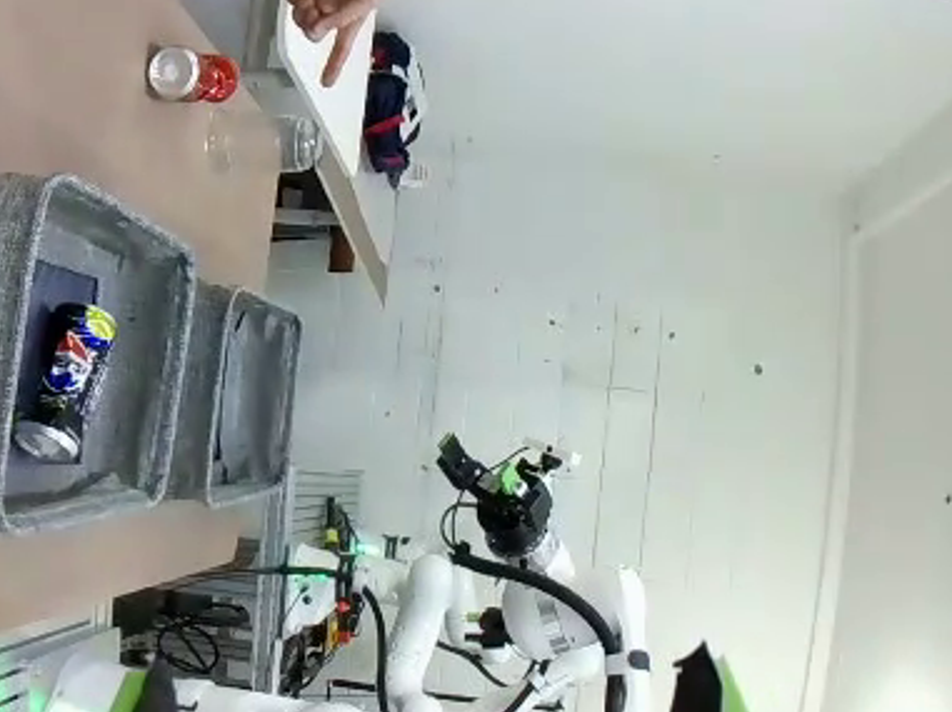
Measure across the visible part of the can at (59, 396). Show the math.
Physical span ≈ 12.2 cm
Opposite edges: (41, 461), (86, 305)
Span in the image = √((86 - 41)² + (461 - 305)²) = 162 px
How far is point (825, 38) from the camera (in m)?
2.233
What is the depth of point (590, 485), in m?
3.532
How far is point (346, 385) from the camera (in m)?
3.712
